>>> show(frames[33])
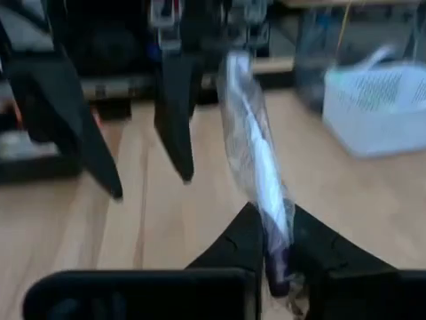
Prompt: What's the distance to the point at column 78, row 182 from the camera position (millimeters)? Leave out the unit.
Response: 425

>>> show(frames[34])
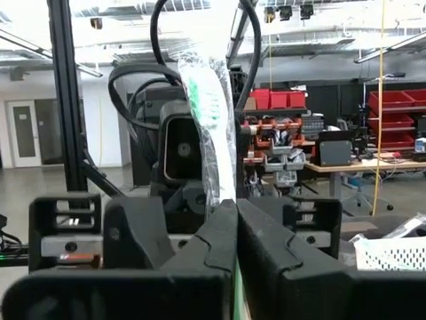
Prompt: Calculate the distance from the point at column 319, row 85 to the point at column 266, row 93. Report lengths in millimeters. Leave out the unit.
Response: 2924

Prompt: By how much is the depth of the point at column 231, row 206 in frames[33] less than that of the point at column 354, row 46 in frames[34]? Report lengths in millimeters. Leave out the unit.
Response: 4372

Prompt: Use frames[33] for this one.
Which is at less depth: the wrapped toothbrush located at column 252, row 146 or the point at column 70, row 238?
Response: wrapped toothbrush located at column 252, row 146

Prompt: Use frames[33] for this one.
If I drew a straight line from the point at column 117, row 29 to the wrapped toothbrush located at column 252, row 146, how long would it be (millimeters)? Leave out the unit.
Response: 129

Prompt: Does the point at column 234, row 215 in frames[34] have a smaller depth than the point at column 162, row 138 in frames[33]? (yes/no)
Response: yes

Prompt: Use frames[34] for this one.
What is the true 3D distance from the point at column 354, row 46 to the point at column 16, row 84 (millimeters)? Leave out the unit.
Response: 5724

